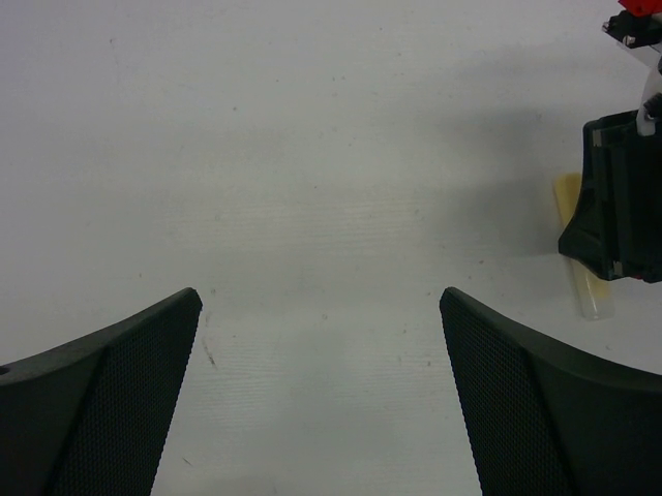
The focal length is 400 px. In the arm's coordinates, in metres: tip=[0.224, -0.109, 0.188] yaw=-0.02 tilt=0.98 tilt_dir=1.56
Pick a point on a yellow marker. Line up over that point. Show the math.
Yellow marker: pixel (594, 291)
Where the gripper would land: (328, 311)
Error right in the picture ≈ 0.216 m
Error up in the picture ≈ 0.015 m
Picture right, in the arm's axes = (cos(yaw), sin(yaw)) = (cos(-0.02), sin(-0.02)) = (1.000, -0.020)
Picture up, in the arm's axes = (-sin(yaw), cos(yaw)) = (0.020, 1.000)
Move = error right * picture right + error up * picture up = 0.216 * (1.000, -0.020) + 0.015 * (0.020, 1.000) = (0.216, 0.011) m
Target = tip + move = (0.224, -0.109) + (0.216, 0.011) = (0.440, -0.098) m
Distance to move = sqrt(0.216^2 + 0.011^2) = 0.216 m
Already lined up (within 0.02 m)? 0.216 >= 0.02, so no
